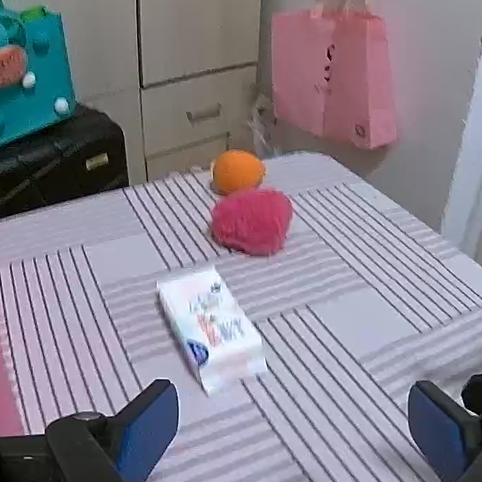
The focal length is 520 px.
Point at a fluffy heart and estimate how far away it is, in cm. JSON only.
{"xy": [252, 222], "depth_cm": 39.2}
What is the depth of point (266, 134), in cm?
133.1
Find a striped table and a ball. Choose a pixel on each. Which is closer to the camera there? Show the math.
Striped table: at (353, 271), depth ≈ 39.9 cm
Ball: at (238, 171), depth ≈ 46.0 cm
Compare the depths: 39.9 < 46.0
Closer: striped table
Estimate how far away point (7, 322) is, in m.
0.323
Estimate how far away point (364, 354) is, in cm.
32.9
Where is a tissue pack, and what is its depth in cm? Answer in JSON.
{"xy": [213, 330], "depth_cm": 30.5}
